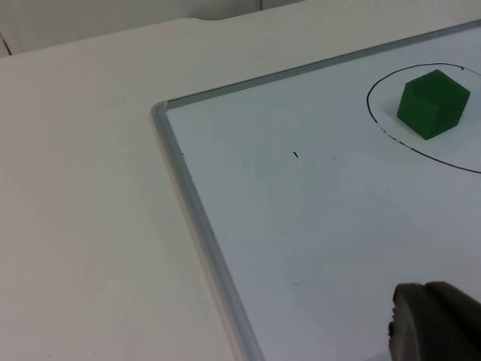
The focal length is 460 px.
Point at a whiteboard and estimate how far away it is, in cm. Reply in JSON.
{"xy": [325, 206], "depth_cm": 47.6}
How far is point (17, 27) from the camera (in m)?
0.662
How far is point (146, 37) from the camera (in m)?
0.699
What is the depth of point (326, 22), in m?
0.712
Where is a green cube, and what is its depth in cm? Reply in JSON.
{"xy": [434, 101], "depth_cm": 49.9}
